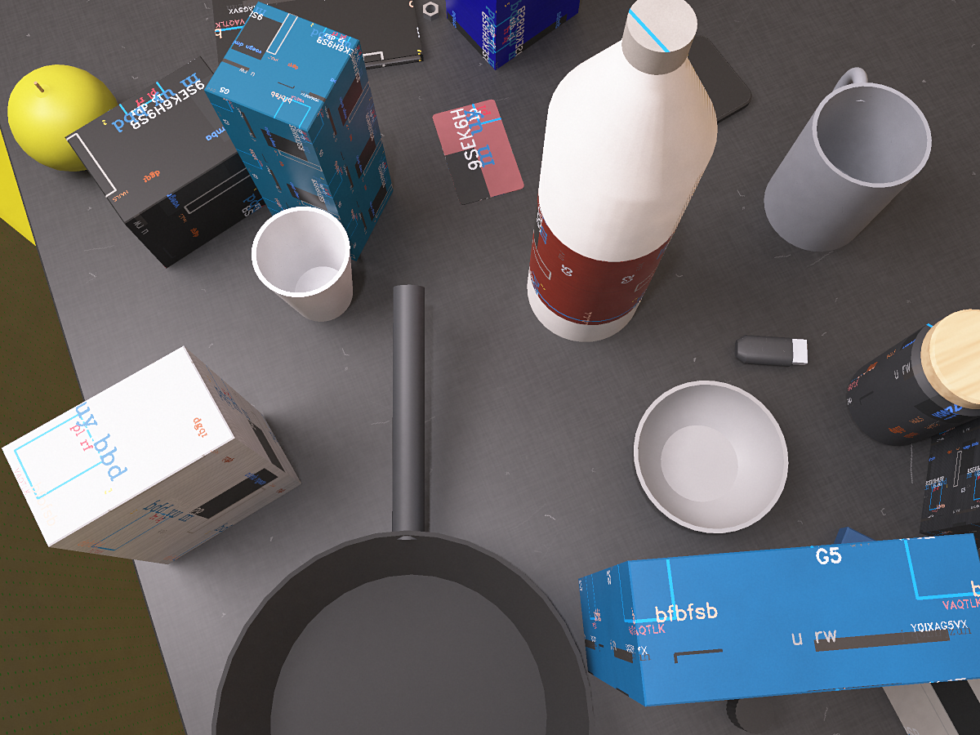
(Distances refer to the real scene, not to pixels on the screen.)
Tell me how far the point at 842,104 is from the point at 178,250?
0.506 metres

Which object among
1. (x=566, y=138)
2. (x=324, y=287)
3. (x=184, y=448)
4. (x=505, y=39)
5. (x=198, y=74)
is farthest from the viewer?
(x=505, y=39)

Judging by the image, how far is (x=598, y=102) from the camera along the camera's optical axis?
401mm

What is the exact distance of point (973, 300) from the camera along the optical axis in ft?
2.165

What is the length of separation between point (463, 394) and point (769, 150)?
0.323 metres

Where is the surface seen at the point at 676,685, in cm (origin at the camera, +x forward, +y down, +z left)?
(37.2, 13.9, -8.2)

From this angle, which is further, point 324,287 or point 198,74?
point 198,74

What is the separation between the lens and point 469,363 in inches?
25.40

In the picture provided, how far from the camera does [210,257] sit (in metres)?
0.669

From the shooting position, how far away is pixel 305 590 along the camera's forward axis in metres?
0.572

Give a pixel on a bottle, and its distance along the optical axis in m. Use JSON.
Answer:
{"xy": [618, 172], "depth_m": 0.416}

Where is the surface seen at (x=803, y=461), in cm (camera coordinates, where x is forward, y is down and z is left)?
(62.5, 6.9, -23.0)

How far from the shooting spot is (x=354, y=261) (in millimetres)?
668

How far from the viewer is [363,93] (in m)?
0.542

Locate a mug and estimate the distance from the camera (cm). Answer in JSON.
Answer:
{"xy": [858, 147], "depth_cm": 65.4}

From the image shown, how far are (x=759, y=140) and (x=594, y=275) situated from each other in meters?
0.269

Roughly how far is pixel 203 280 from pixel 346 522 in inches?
8.74

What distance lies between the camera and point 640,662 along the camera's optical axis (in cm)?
37.5

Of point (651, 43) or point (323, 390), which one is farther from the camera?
point (323, 390)
